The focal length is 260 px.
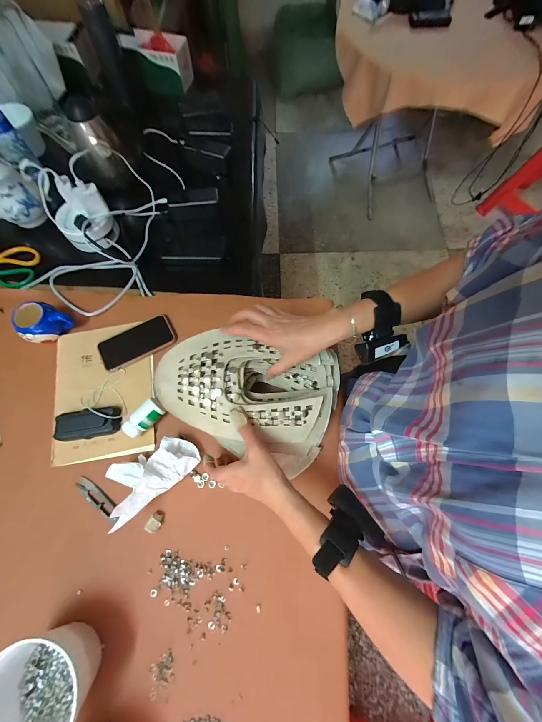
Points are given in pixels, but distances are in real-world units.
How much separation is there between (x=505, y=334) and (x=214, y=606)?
0.507 m

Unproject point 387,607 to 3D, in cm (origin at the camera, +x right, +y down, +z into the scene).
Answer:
(11.0, 23.3, 24.7)

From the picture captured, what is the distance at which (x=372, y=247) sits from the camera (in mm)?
1762

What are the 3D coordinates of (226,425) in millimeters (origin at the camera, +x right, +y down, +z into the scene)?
(-68, 98, 396)

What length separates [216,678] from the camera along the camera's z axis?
0.368 meters

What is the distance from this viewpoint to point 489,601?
0.491ft

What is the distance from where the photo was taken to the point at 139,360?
52.8cm

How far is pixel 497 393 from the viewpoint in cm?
16.6

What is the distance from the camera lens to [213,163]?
818mm

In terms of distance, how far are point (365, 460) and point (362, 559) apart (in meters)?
0.109

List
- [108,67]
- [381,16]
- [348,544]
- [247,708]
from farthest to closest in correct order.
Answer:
[381,16]
[108,67]
[247,708]
[348,544]

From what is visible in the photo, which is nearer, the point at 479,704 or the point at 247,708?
the point at 479,704

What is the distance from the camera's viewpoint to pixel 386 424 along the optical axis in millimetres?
249

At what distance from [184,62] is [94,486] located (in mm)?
1445

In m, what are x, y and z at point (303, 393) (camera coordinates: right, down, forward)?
(0.055, 0.055, 0.440)

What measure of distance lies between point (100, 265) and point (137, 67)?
0.761 meters

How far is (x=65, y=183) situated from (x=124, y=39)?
2.797 feet

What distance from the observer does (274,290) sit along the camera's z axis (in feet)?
5.343

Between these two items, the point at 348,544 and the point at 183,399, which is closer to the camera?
the point at 348,544

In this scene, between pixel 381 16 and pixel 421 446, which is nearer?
pixel 421 446

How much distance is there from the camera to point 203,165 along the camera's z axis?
2.713 ft

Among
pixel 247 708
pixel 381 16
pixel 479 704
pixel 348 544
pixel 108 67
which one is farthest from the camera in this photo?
pixel 381 16

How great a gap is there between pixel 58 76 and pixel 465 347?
1.415m
